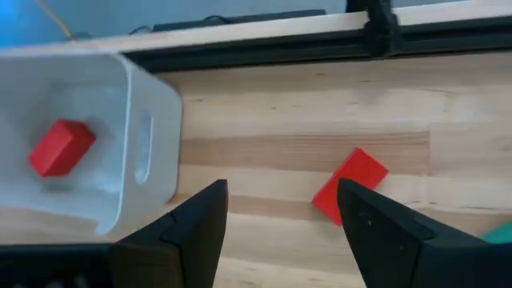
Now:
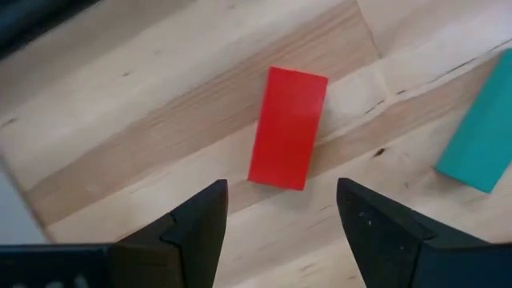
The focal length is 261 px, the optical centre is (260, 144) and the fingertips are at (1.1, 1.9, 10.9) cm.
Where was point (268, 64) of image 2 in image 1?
[356, 144]
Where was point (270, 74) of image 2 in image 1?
[354, 150]
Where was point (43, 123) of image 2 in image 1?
[213, 110]
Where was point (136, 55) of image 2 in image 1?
[284, 101]
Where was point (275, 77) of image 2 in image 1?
[357, 154]
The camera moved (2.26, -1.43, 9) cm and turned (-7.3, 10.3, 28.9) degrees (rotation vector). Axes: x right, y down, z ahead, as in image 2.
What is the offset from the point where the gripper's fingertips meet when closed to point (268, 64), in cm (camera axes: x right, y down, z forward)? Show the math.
Same point in image 1: (356, 144)
Lens distortion: small
With the camera's turn undone = (356, 144) rotated by (7.3, -10.3, -28.9) degrees = (289, 79)
Shift in x = 289 − 268 = 21 px
Pixels from centre = 289 − 260 = 29 px
Depth = (focal length × move right − pixels from centre × move ahead) ÷ shift = (261 × 2.26 − 29 × 9) ÷ 21 = (589.86 − 261) ÷ 21 = 328.86 ÷ 21 = 15.7 cm
Right of the camera = (x − centre x) × depth ÷ focal length = (268 − 260) × 15.7 ÷ 261 = 0.5 cm
Down from the camera = (y − centre y) × depth ÷ focal length = (64 − 144) × 15.7 ÷ 261 = -4.8 cm
From the fingertips = (right, down, depth) − fingertips = (0.5, -4.8, 15.7) − (1.1, 1.9, 10.9) = (-0.6, -6.7, 4.8) cm
Would closing now pinch that exact spot? no
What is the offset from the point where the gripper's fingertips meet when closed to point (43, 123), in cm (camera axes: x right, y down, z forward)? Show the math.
Same point in image 1: (213, 110)
Lens distortion: small
With the camera's turn undone = (213, 110) rotated by (7.3, -10.3, -28.9) degrees = (143, 115)
Shift in x = 143 − 43 = 100 px
Pixels from centre = 143 − 260 = -117 px
Depth = (focal length × move right − pixels from centre × move ahead) ÷ shift = (261 × 2.26 − (-117) × 9) ÷ 100 = (589.86 − (-1053)) ÷ 100 = 1642.86 ÷ 100 = 16.4 cm
Right of the camera ≈ -13.9 cm
Down from the camera ≈ -1.4 cm
From the fingertips = (right, down, depth) − fingertips = (-13.9, -1.4, 16.4) − (1.1, 1.9, 10.9) = (-15.0, -3.3, 5.5) cm
Would closing now pinch that exact spot? no
